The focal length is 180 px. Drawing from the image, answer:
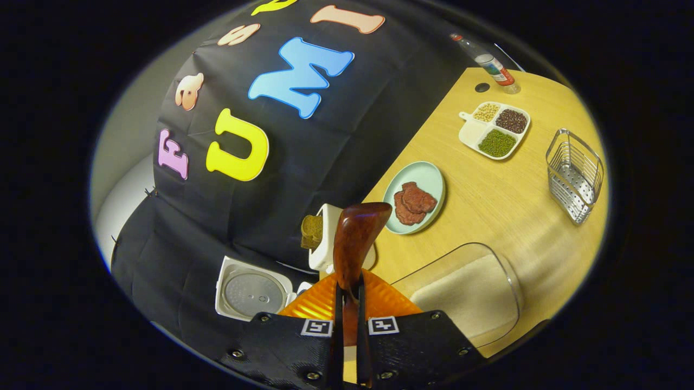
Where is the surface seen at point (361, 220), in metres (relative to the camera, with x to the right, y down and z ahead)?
(0.006, 0.013, 0.085)

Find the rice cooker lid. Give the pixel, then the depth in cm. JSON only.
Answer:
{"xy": [250, 293], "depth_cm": 38.1}

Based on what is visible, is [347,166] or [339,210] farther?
[347,166]

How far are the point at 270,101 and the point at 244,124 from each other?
156 millimetres

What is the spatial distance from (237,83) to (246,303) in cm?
91.0

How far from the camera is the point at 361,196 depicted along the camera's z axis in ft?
2.641

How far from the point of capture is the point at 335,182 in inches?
29.80

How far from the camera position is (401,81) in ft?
1.594

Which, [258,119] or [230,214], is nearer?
[258,119]

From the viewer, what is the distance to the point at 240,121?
560mm

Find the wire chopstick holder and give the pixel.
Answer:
[574,173]

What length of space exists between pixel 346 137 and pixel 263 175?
41.1 centimetres

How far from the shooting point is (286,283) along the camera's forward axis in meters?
0.447

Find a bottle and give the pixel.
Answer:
(490, 65)

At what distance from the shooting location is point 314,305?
0.083m

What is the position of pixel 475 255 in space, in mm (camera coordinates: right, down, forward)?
(221, 114, 228)

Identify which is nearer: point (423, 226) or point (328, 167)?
point (423, 226)

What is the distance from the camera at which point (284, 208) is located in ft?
2.692

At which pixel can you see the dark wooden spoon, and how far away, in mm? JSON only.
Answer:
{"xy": [355, 238], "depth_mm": 88}

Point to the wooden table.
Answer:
[499, 206]

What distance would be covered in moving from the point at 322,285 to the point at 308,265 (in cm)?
108.5

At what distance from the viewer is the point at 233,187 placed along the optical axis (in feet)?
2.389

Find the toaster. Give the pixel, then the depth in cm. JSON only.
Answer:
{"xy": [325, 246], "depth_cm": 41.6}
